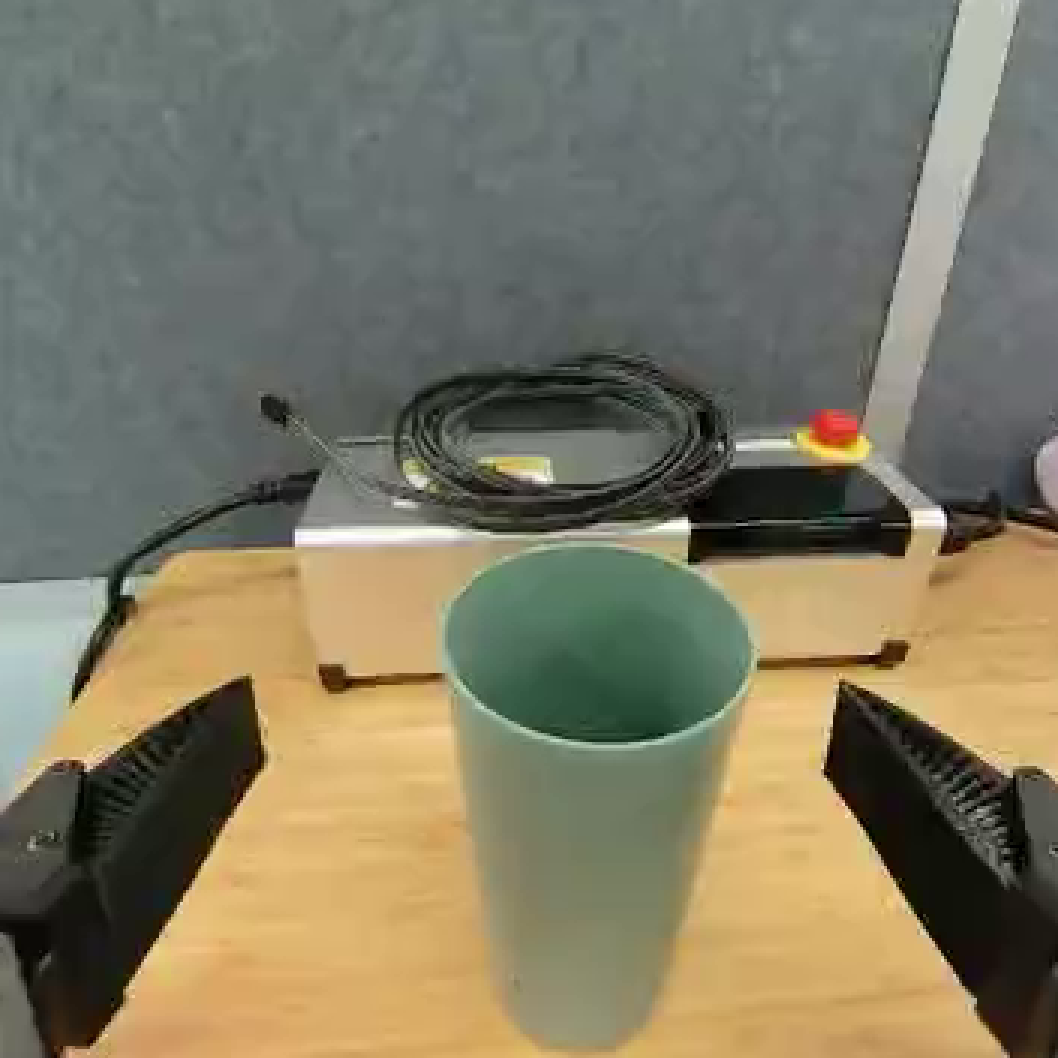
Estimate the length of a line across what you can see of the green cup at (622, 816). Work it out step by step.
Physical size ≈ 16.0 cm
Edges: (581, 544), (652, 1007)
Apparent size = √((652 - 581)² + (1007 - 544)²) = 468 px
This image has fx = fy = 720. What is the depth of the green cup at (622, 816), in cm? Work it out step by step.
Distance from the camera = focal length × physical size / apparent size = 720 × 16.0 / 468 = 24.6 cm
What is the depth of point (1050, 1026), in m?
0.100
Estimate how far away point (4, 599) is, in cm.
57.1
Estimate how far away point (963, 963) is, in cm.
12.3
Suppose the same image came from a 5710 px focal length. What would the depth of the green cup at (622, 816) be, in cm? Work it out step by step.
Distance from the camera = focal length × physical size / apparent size = 5710 × 16.0 / 468 = 195.2 cm
